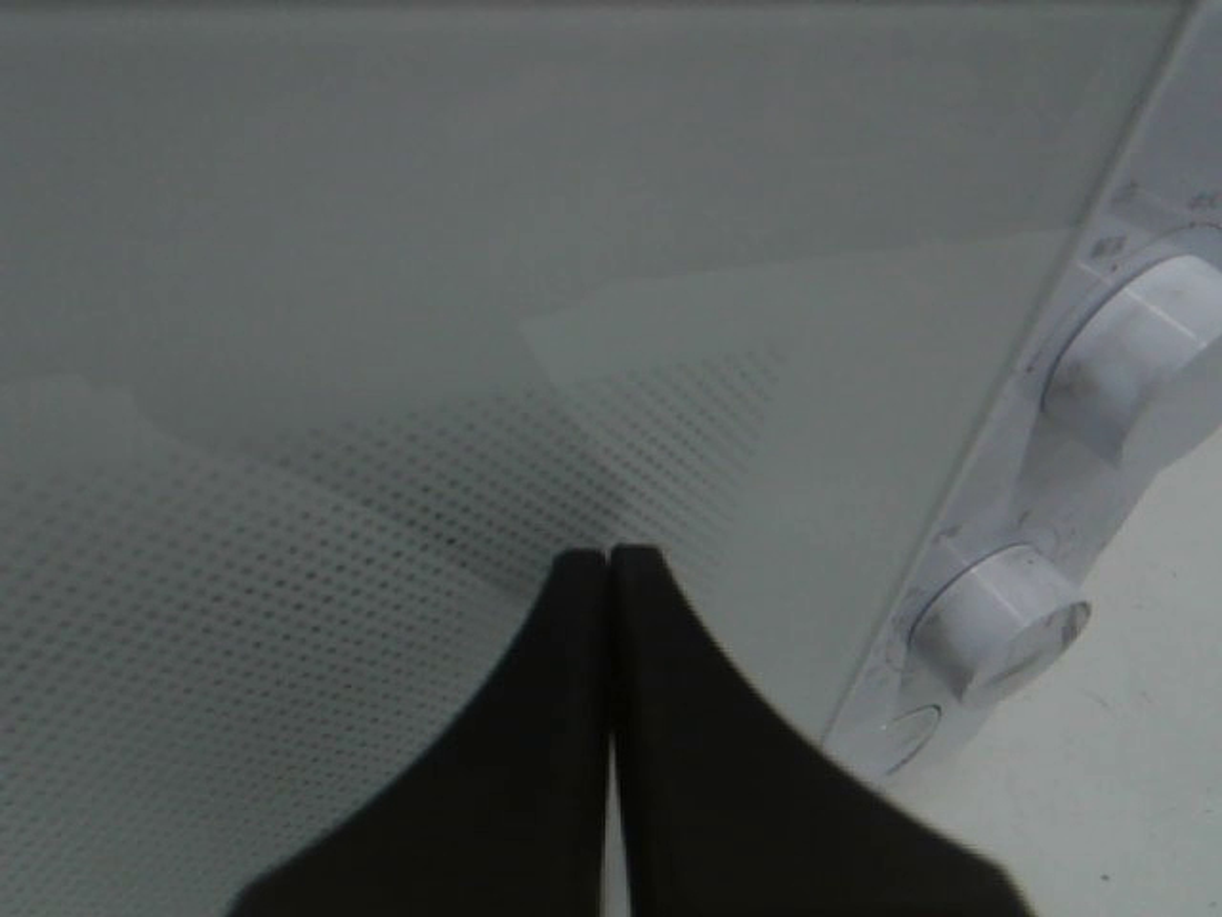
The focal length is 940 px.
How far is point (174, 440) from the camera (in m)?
0.09
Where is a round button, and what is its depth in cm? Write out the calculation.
Location: (1007, 616)
Opposite edges: (944, 679), (1055, 569)
Size in pixels = sqrt((1055 - 944)^2 + (679 - 569)^2) = 156 px
Physical size ≈ 3.4 cm
Depth = focal length * physical size / size in pixels = 940 * 3.4 / 156 = 20.5 cm
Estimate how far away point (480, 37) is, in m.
0.08
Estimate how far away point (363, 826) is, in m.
0.06
